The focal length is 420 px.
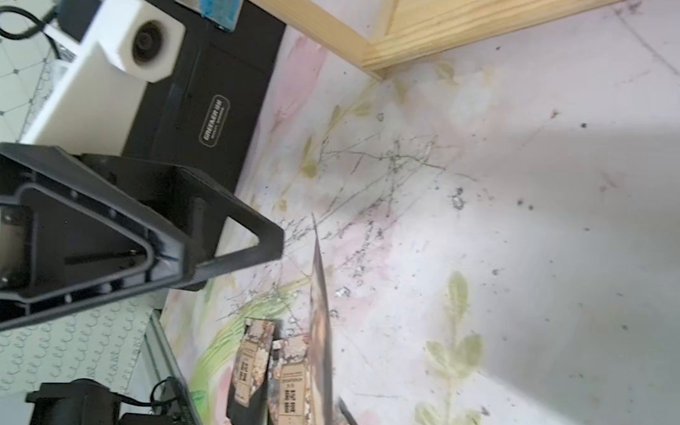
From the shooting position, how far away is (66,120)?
0.181m

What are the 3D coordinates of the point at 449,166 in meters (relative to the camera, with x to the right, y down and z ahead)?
(0.065, -0.026, 0.260)

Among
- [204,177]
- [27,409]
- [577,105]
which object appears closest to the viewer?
[577,105]

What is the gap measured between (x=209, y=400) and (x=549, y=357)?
0.368 metres

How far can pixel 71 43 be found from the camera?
0.612 feet

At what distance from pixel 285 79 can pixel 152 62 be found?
0.315m

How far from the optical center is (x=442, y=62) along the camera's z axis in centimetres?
29.2

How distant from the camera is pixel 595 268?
0.180m

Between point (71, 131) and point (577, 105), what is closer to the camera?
point (71, 131)

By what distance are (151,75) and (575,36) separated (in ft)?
0.695

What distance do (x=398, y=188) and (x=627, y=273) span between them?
0.476 feet

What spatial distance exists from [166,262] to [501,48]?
21.6 cm

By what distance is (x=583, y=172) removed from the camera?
196 millimetres

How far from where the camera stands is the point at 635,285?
0.168 metres

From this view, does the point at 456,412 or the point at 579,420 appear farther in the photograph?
the point at 456,412

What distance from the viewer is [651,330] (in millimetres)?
160

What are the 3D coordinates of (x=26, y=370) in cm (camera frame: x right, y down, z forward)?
(-48.7, 22.9, 62.9)

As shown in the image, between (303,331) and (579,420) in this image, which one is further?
(303,331)

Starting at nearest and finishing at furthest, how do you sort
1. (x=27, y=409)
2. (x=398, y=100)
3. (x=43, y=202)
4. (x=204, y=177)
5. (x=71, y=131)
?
(x=43, y=202), (x=71, y=131), (x=204, y=177), (x=398, y=100), (x=27, y=409)

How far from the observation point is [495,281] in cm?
21.4

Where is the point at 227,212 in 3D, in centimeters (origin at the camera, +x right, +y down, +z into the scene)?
(-6.2, 0.0, 22.9)

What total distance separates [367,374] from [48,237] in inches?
7.51

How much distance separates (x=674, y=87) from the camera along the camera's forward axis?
0.177 metres
